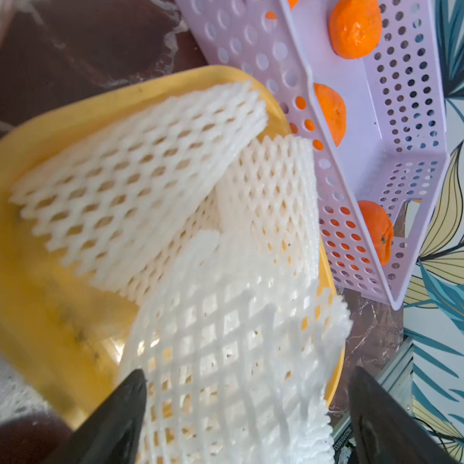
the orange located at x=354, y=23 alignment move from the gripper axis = 112 millimetres to the right, then 147 millimetres up.
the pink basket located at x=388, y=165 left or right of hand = Right.
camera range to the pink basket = 405 millimetres.
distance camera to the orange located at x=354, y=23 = 269 millimetres.
